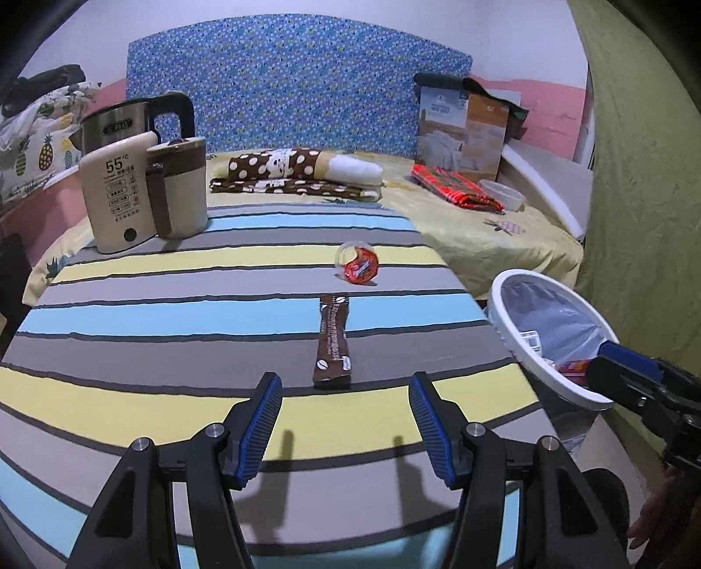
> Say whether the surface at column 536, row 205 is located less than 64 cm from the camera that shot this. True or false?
False
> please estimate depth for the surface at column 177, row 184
26.2 cm
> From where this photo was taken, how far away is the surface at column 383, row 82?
105.8 cm
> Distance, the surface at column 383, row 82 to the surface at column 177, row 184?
136.7 cm
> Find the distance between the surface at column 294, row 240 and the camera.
33.6 cm
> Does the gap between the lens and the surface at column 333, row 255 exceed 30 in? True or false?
False
